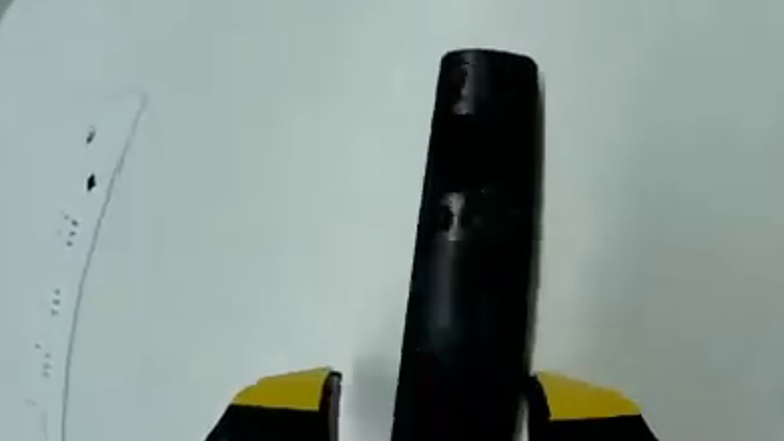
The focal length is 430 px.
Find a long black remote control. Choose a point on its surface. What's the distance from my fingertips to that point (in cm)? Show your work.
Where the fingertips would meet: at (429, 327), depth ≈ 12.4 cm
Long black remote control: at (464, 367), depth ≈ 11.5 cm
Ahead = object depth − fingertip depth = 11.5 − 12.4 = -0.9 cm
Right of the fingertips ≈ 1.0 cm
Down from the fingertips ≈ 1.0 cm
Straight-line distance = √(ahead² + right² + down²) = √((-0.9)² + 1.0² + 1.0²) = 1.7 cm
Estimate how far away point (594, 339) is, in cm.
12.6
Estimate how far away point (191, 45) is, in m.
0.215
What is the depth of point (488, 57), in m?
0.154
